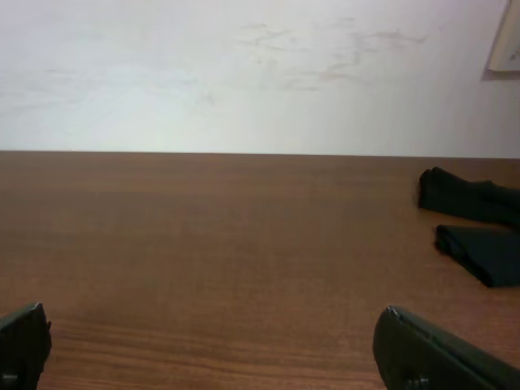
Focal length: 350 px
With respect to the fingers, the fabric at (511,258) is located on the right.
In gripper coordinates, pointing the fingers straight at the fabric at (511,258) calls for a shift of 30.4 centimeters to the right and 13.6 centimeters down.
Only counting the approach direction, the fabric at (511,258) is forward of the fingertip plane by 22.6 centimeters.
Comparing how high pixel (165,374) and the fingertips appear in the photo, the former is lower.
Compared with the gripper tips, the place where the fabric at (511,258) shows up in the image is higher.
